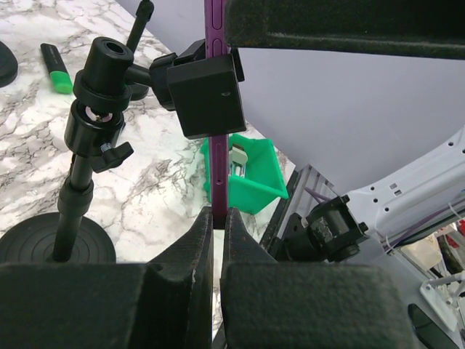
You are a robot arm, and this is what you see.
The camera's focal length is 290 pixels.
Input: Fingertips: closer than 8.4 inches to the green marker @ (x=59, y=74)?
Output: No.
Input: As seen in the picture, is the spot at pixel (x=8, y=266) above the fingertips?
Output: No.
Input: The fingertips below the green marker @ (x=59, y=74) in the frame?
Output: Yes.
